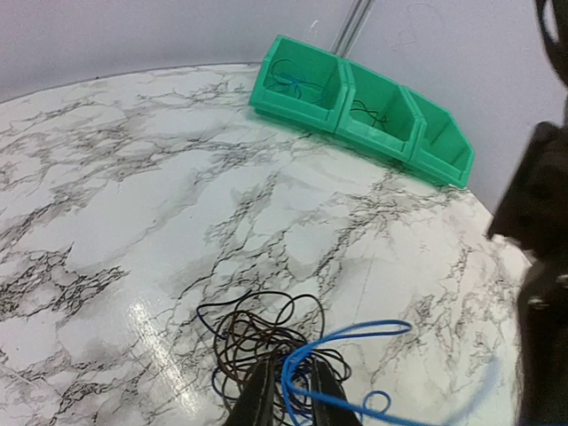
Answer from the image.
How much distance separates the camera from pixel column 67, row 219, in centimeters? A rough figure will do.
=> approximately 22 centimeters
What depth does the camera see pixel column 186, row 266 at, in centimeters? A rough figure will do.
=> approximately 23 centimeters
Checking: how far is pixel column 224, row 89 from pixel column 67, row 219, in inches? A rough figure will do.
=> approximately 12 inches
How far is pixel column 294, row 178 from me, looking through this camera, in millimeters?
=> approximately 343 millimeters
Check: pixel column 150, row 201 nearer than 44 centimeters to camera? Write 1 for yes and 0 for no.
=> 1
